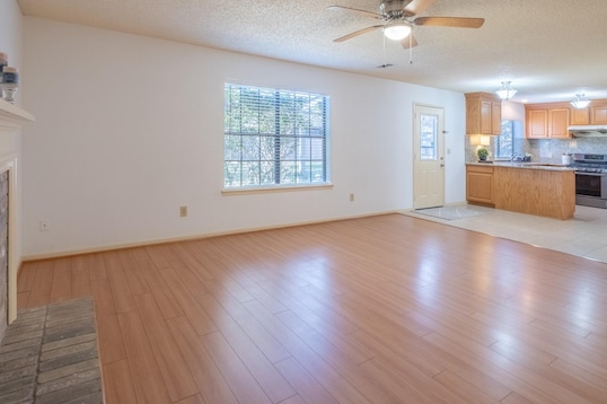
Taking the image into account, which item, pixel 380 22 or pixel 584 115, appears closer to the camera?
pixel 380 22

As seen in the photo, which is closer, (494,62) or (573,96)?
(494,62)

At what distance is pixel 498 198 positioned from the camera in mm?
6900

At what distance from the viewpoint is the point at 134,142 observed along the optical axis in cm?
381

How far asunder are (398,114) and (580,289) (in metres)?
4.11

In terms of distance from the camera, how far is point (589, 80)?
594 centimetres

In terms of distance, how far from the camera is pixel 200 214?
4.33m

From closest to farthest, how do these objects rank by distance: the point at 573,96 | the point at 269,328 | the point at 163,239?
the point at 269,328, the point at 163,239, the point at 573,96

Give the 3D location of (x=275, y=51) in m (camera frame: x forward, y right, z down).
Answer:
(4.30, -0.36, -1.93)

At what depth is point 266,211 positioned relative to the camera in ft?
16.0

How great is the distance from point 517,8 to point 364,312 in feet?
9.58

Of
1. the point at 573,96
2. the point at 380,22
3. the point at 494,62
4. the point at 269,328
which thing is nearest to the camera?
the point at 269,328

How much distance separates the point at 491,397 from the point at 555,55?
4.62 meters

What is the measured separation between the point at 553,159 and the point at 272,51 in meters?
8.19

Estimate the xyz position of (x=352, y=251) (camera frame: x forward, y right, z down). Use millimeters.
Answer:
(3997, 558, 556)

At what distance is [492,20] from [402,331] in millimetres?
3021

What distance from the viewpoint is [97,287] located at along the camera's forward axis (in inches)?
110

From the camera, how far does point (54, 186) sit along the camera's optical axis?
344cm

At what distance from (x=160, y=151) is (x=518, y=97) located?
789 cm

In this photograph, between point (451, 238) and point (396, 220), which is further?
point (396, 220)

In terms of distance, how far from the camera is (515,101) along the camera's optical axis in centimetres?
844

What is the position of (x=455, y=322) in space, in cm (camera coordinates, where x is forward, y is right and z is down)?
(236, 100, 79)

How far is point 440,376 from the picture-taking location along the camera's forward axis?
1.79m
